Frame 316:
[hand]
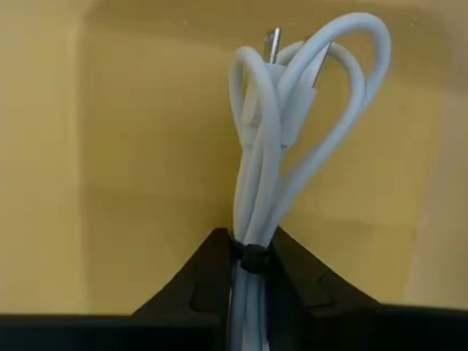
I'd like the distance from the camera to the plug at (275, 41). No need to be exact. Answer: Approx. 9 centimeters
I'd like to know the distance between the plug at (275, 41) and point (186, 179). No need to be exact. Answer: Approx. 4 centimeters
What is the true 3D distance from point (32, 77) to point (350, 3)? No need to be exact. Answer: Approx. 8 centimeters
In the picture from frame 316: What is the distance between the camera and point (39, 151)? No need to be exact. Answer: Approx. 9 centimeters
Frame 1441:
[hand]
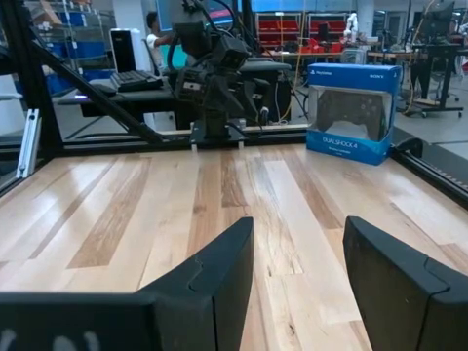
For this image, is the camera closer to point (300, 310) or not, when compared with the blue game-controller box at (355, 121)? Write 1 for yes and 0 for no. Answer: 1
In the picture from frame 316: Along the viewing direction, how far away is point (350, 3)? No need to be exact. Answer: Approx. 10 centimeters
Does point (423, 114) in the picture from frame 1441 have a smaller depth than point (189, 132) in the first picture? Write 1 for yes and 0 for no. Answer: 0
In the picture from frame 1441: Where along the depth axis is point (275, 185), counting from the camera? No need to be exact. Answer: Approx. 58 centimeters
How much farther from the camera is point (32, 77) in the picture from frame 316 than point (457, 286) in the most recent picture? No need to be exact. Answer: 3 centimeters
